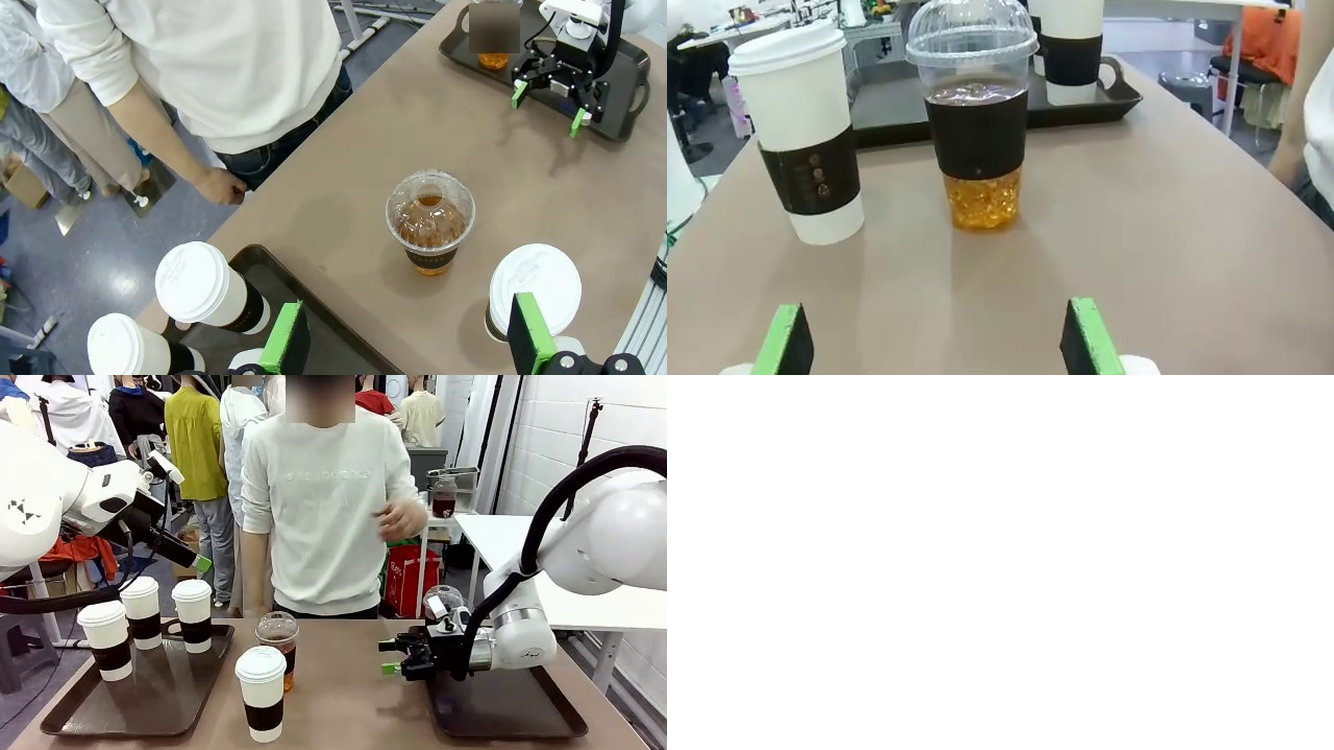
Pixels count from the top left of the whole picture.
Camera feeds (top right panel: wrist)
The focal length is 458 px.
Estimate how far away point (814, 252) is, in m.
0.357
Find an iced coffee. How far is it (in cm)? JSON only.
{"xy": [972, 108], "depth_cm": 29.5}
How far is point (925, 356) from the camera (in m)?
0.257
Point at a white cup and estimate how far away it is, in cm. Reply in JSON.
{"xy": [805, 132], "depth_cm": 31.0}
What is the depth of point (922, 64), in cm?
28.6
